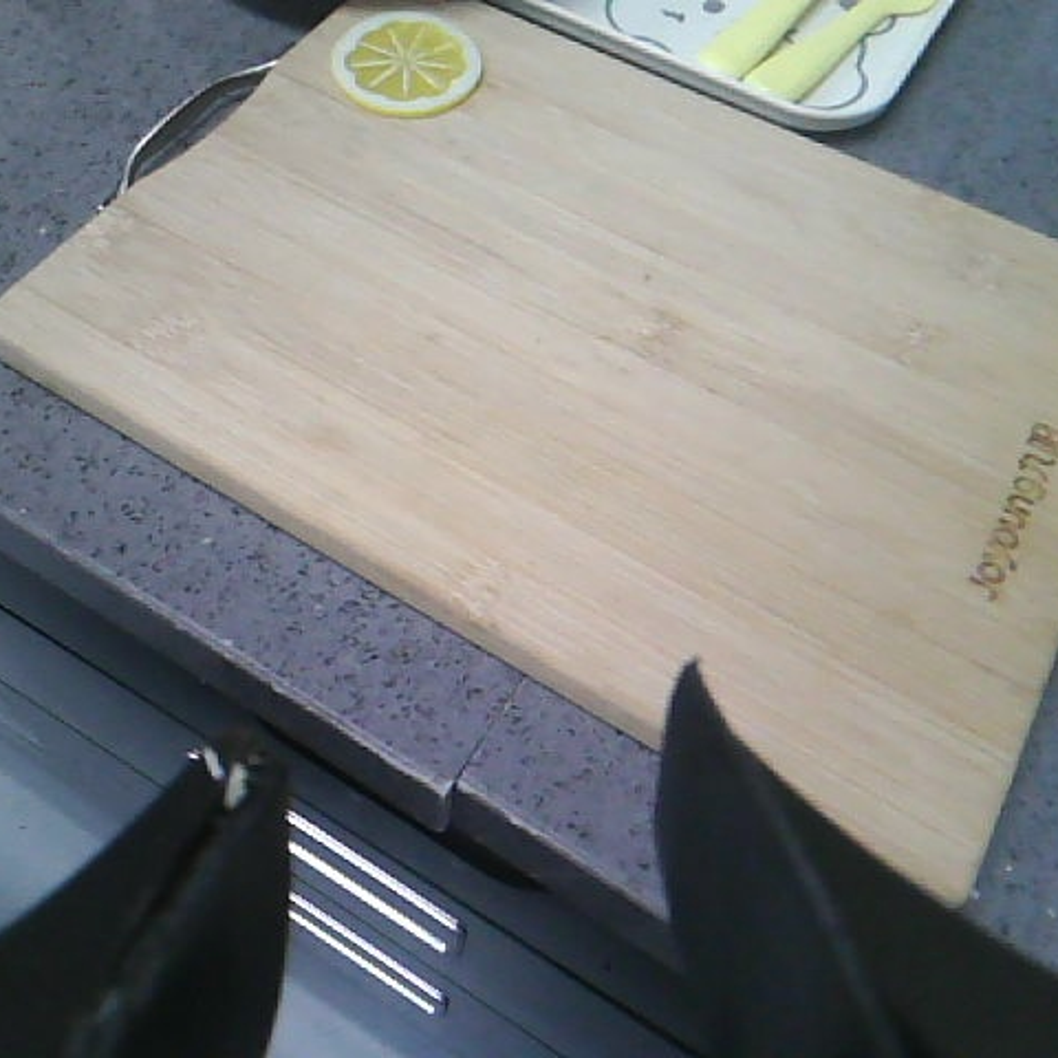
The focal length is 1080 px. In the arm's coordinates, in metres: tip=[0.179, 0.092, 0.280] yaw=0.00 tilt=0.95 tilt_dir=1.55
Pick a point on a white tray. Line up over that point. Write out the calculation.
White tray: pixel (675, 42)
Spot straight below the gripper: (453, 1035)
Error right in the picture: about 0.098 m
Error up in the picture: about 0.376 m
Picture right, in the arm's axes = (cos(yaw), sin(yaw)) = (cos(0.00), sin(0.00)) = (1.000, 0.000)
Picture up, in the arm's axes = (-sin(yaw), cos(yaw)) = (0.000, 1.000)
Move = error right * picture right + error up * picture up = 0.098 * (1.000, 0.000) + 0.376 * (0.000, 1.000) = (0.098, 0.376) m
Target = tip + move = (0.179, 0.092) + (0.098, 0.376) = (0.277, 0.468) m
Distance to move = sqrt(0.098^2 + 0.376^2) = 0.389 m
Already lined up (within 0.02 m)? 0.389 >= 0.02, so no
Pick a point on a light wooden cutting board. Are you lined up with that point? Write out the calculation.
Light wooden cutting board: pixel (644, 384)
Spot straight below the gripper: (453, 1035)
Error right in the picture: about 0.063 m
Error up in the picture: about 0.186 m
Picture right, in the arm's axes = (cos(yaw), sin(yaw)) = (cos(0.00), sin(0.00)) = (1.000, 0.000)
Picture up, in the arm's axes = (-sin(yaw), cos(yaw)) = (0.000, 1.000)
Move = error right * picture right + error up * picture up = 0.063 * (1.000, 0.000) + 0.186 * (0.000, 1.000) = (0.063, 0.186) m
Target = tip + move = (0.179, 0.092) + (0.063, 0.186) = (0.242, 0.278) m
Distance to move = sqrt(0.063^2 + 0.186^2) = 0.196 m
Lined up (within 0.02 m)? 0.196 >= 0.02, so no
